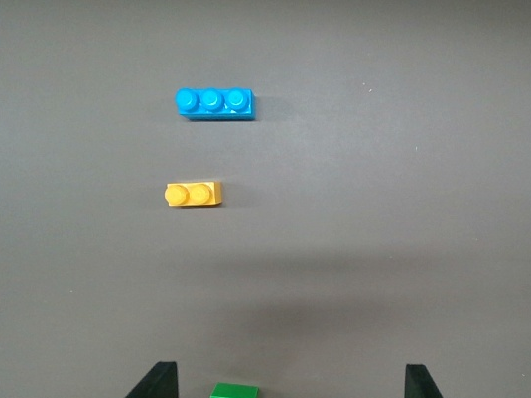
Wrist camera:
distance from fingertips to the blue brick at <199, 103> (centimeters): 42
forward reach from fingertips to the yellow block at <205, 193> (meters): 0.34
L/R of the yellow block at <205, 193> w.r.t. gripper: left
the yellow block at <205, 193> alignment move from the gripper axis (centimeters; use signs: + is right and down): (-13, -8)
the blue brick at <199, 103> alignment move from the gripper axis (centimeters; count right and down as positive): (-14, -19)
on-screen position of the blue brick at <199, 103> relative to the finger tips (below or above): above
